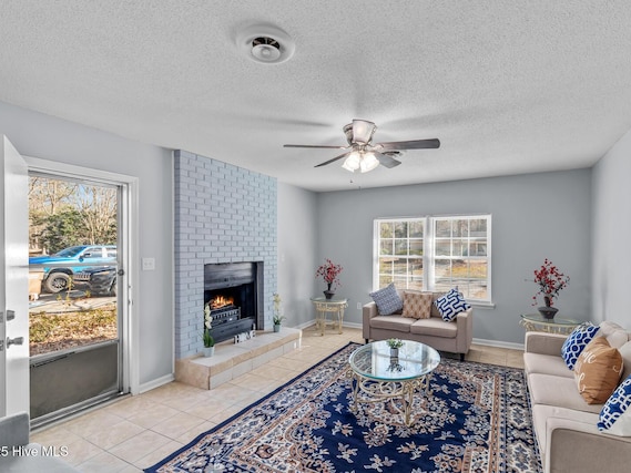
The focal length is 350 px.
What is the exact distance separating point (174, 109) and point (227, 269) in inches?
91.3

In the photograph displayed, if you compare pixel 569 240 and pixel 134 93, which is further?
pixel 569 240

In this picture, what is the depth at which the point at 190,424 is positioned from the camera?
2.83m

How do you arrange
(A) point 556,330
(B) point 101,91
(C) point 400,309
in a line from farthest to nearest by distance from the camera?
(C) point 400,309, (A) point 556,330, (B) point 101,91

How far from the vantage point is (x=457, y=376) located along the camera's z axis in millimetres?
3781

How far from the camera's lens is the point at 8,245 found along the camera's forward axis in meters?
2.09

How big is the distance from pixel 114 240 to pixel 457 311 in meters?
4.05

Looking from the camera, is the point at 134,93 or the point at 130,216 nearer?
the point at 134,93

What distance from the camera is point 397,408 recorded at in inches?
119

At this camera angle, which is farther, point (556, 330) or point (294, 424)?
point (556, 330)

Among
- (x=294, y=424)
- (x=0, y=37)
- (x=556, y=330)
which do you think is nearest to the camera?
(x=0, y=37)

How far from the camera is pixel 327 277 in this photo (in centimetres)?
598

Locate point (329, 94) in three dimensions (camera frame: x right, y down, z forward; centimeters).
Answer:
(10, -96, 234)

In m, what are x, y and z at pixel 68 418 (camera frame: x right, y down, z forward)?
(-2.04, 1.50, 2.90)

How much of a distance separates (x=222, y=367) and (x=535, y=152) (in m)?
4.08

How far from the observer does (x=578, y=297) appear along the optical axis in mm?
4516

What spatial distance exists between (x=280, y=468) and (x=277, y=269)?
3.41 metres

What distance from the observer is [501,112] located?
8.72 ft

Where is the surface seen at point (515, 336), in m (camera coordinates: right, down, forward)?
(2.83, 1.41, 4.86)

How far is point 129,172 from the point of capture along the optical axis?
342 centimetres

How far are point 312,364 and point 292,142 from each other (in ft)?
8.59

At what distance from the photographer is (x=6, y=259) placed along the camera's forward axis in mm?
2039

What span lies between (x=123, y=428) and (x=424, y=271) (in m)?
4.42
